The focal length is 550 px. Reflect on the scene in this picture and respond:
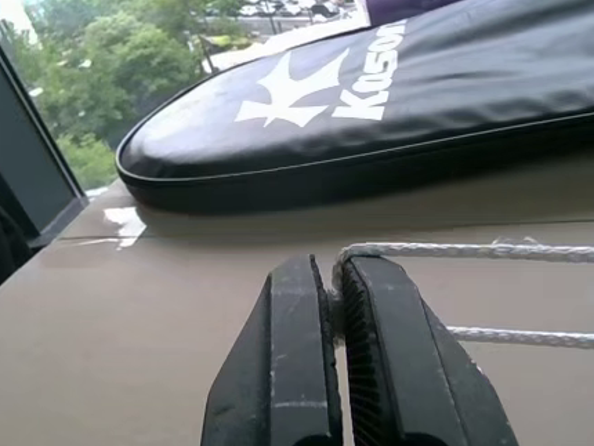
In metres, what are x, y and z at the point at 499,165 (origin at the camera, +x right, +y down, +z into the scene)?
(0.087, -0.025, 0.239)

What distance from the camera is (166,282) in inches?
10.36

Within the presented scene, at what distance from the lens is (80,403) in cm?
20.9

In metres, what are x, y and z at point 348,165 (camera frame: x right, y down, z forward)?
(0.023, -0.026, 0.248)

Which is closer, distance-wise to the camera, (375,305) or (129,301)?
(375,305)

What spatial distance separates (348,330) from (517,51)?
0.803 ft

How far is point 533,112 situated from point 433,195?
0.05 meters

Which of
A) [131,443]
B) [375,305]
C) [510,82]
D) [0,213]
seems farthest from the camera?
[0,213]

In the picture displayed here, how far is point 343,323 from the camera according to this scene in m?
0.09

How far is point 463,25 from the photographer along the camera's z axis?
31.0 cm

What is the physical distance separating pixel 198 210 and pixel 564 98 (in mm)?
187

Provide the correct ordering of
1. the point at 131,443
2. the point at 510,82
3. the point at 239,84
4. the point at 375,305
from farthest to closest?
the point at 239,84 > the point at 510,82 > the point at 131,443 > the point at 375,305

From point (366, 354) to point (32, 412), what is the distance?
0.19 meters

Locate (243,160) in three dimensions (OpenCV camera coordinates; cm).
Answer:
(-2.7, -3.1, 27.5)

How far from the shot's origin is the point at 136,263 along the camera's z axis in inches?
11.40

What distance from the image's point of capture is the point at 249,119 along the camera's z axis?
31.2cm

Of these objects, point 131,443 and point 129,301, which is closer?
point 131,443

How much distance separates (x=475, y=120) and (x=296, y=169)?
0.08 meters

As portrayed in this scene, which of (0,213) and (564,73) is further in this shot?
(0,213)

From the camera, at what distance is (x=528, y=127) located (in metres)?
0.23

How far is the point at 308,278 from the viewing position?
8.7 centimetres

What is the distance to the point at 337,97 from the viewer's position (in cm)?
29.7

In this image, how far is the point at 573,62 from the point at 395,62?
3.70 inches
